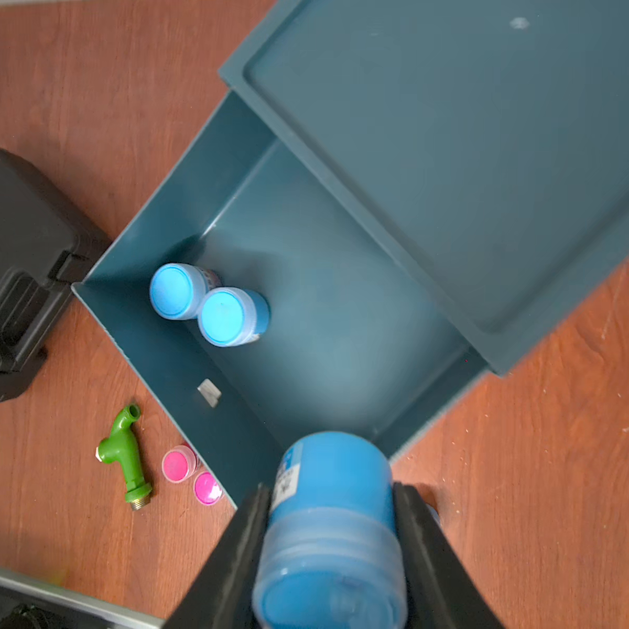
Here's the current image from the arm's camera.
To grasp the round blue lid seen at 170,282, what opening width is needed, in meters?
0.029 meters
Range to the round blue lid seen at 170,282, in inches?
8.9 inches
